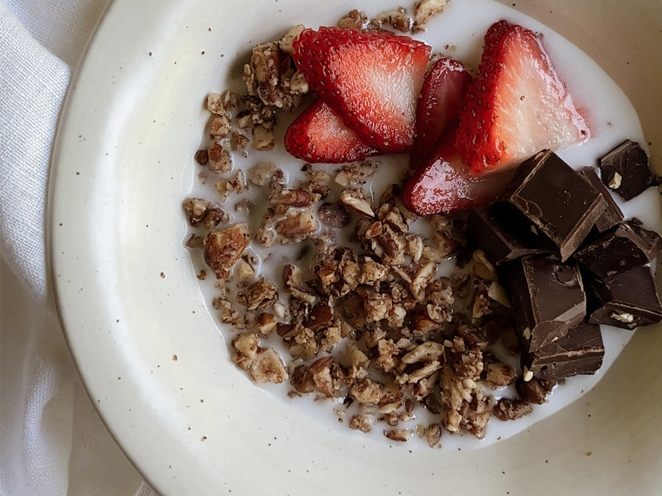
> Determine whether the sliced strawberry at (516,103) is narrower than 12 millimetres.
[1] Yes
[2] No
2
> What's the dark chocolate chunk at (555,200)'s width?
15 millimetres
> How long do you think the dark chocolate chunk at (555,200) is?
21 millimetres
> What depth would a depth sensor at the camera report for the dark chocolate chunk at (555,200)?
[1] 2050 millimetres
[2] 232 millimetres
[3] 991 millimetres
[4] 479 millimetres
2
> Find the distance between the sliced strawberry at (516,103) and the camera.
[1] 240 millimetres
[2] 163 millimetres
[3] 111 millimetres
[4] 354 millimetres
1
